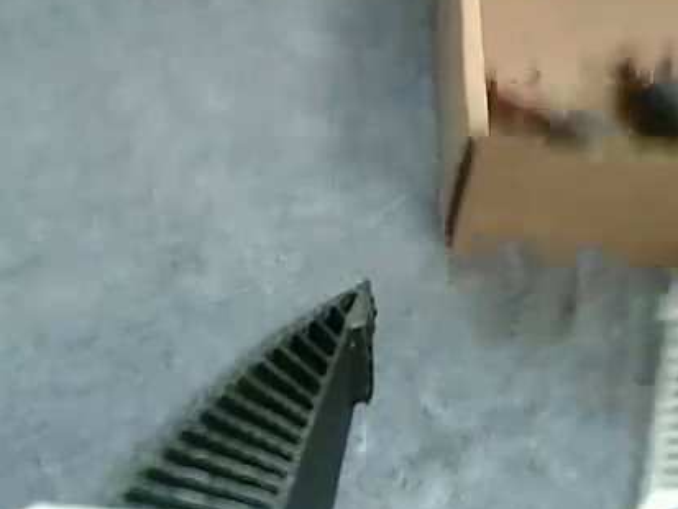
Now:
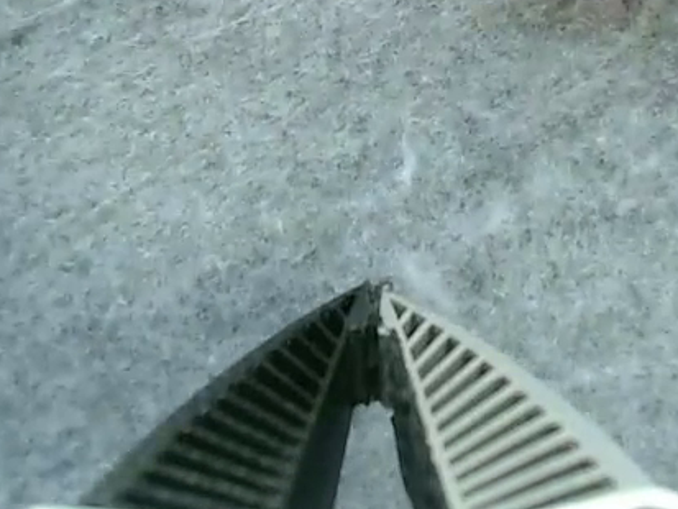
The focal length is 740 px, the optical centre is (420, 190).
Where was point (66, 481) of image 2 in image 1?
out of view
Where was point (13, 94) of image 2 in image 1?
[25, 317]
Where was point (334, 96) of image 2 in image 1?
hidden
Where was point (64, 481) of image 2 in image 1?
out of view
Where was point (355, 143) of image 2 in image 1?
hidden
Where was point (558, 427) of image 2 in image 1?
on the gripper
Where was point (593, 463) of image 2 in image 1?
on the gripper
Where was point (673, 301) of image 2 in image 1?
out of view
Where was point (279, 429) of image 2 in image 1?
on the gripper
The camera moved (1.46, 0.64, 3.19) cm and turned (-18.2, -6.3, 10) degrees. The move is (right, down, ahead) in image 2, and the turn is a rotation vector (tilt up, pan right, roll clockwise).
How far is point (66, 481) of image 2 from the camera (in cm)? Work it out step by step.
Match in image 1: out of view, so can't triangulate
Depth ≈ 13.9 cm
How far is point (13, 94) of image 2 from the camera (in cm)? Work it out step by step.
Match in image 1: (25, 317)
Lens distortion: small
With the camera's turn undone = (25, 317) rotated by (18.2, 6.3, -10) degrees = (136, 136)
Parallax in x = 136 - 13 = 123 px
Pixels from centre = 136 - 420 = -284 px
Depth = (focal length * move right - pixels from centre * move ahead) / parallax = (740 * 1.46 - (-284) * 3.19) / 123 = (1080.4 - (-905.96)) / 123 = 1986.36 / 123 = 16.1 cm
